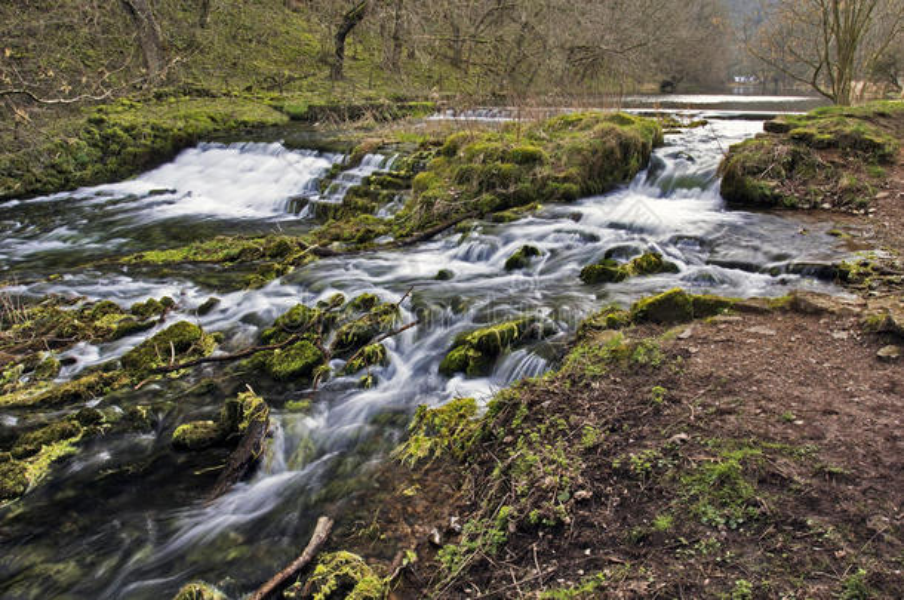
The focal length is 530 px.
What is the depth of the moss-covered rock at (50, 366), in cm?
545.3
